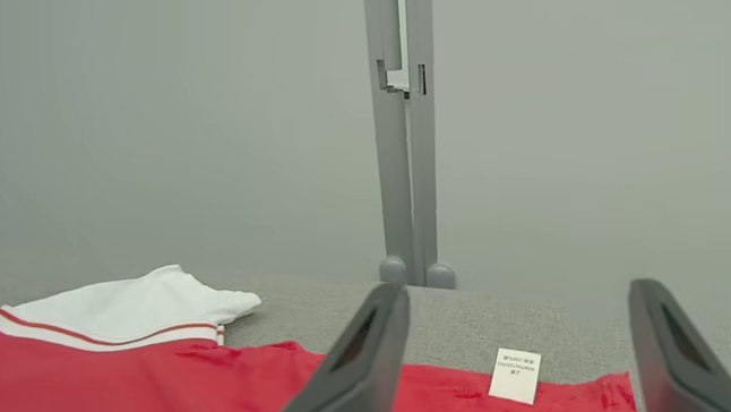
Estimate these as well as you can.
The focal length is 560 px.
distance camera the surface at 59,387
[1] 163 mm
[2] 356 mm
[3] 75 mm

2

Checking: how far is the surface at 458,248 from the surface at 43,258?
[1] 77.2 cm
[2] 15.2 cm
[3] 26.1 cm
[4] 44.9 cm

4

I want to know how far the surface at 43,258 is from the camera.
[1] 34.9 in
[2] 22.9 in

2

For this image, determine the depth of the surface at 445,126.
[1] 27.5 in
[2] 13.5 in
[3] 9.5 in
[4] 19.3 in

1

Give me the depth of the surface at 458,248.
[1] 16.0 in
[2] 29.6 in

2

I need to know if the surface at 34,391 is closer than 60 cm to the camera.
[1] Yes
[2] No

1

